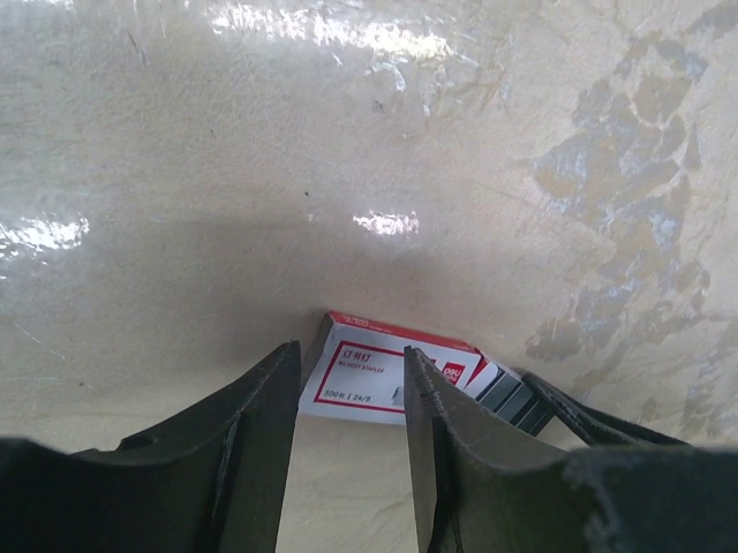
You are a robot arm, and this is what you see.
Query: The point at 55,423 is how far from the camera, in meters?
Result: 0.140
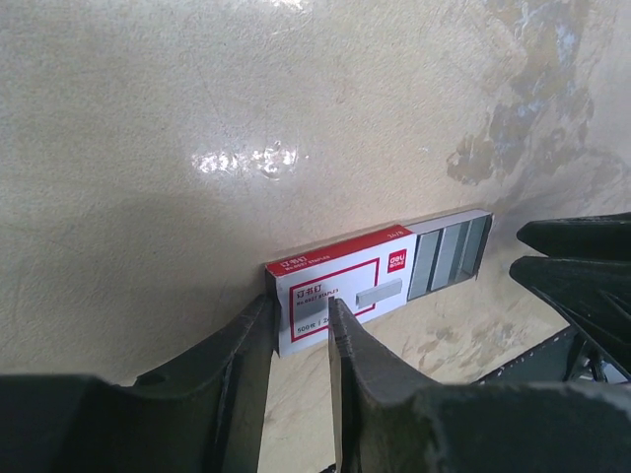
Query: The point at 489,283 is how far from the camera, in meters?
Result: 0.248
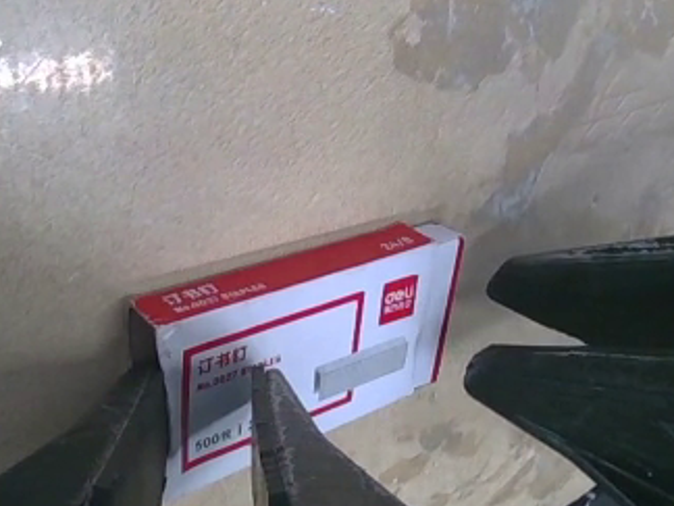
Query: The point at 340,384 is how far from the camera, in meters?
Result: 0.170
